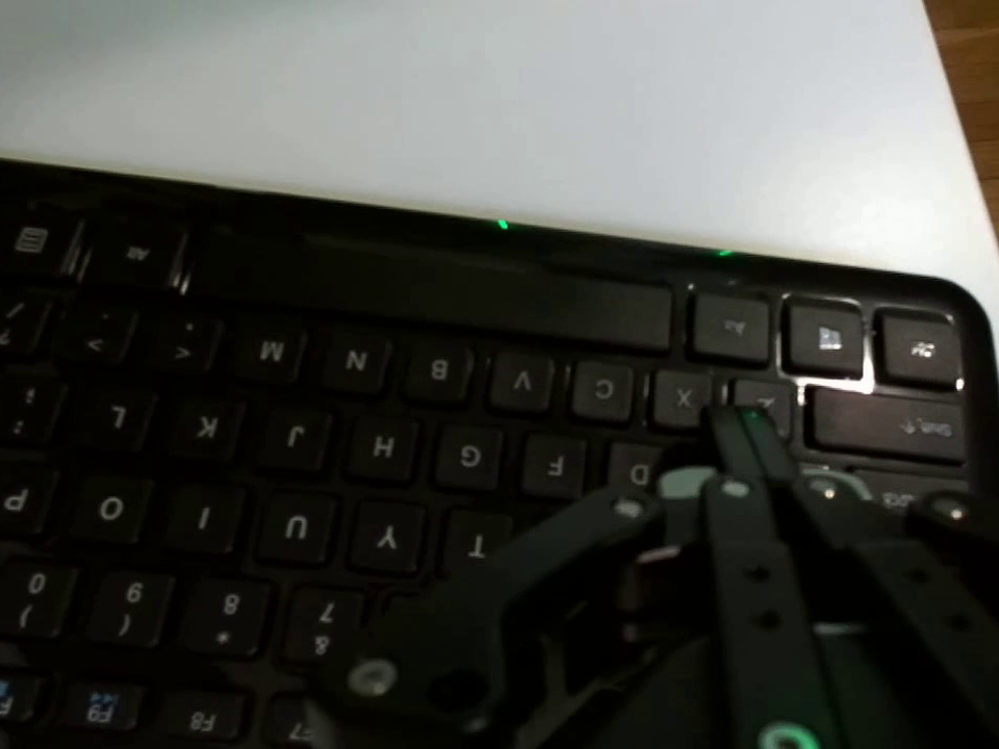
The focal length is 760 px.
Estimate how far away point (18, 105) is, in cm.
20.2
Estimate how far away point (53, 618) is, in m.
0.15
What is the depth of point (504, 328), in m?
0.18
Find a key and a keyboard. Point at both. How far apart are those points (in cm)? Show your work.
Key: pixel (31, 584), depth ≈ 15.1 cm
Keyboard: pixel (273, 393), depth ≈ 17.0 cm
Difference across the image ≈ 5.5 cm
Depth difference = 17.0 - 15.1 = 1.9 cm
Total distance = sqrt(difference across the image^2 + depth difference^2) = sqrt(5.5^2 + 1.9^2) = 5.8 cm
